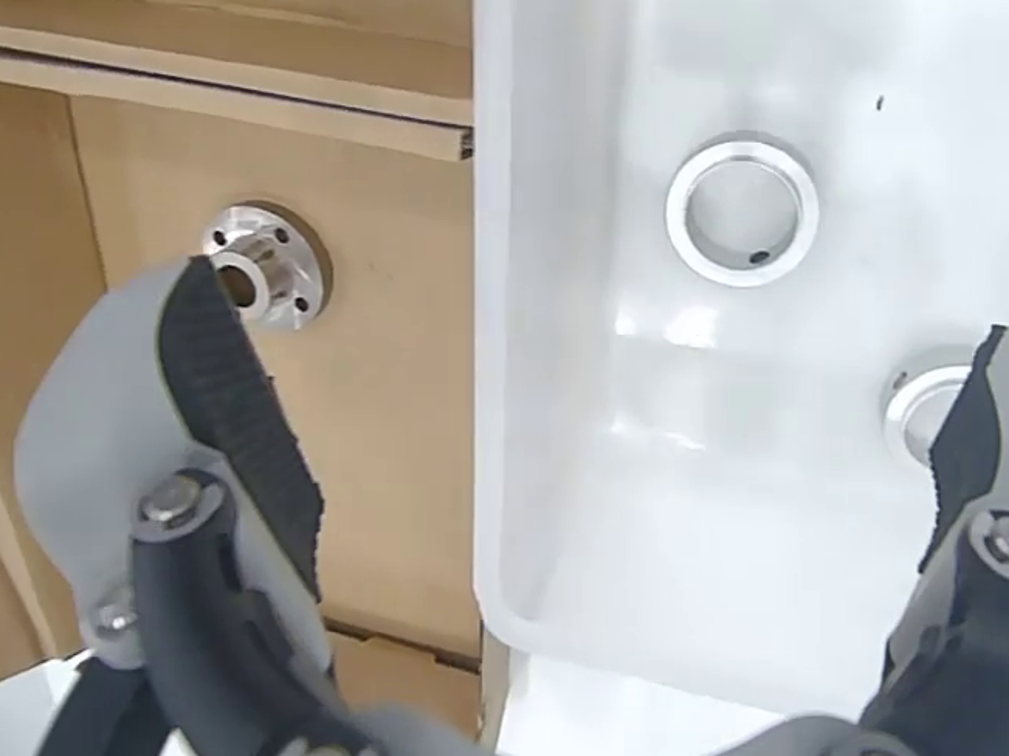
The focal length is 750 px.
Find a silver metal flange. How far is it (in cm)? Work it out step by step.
Location: (270, 265)
Edge pixels: (233, 204), (307, 325)
Size in the image = √((307 - 233)² + (325 - 204)²) = 142 px
Physical size ≈ 5.6 cm
Distance from the camera = focal length × physical size / size in the image = 750 × 5.6 / 142 = 29.6 cm
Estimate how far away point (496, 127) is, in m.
0.162
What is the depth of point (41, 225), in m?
0.304
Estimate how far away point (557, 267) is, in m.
0.230
